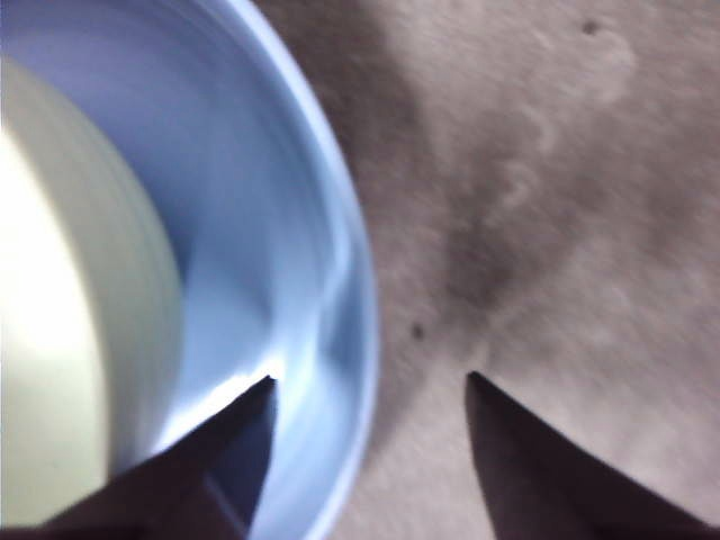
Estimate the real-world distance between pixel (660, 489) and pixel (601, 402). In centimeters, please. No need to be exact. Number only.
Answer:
3
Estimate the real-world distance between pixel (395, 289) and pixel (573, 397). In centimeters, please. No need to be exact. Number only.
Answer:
5
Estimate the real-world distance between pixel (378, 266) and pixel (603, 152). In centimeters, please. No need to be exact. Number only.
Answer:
6
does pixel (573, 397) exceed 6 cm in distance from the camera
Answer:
yes
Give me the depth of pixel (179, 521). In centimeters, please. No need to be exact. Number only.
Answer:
7
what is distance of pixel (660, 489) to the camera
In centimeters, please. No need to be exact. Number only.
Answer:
13
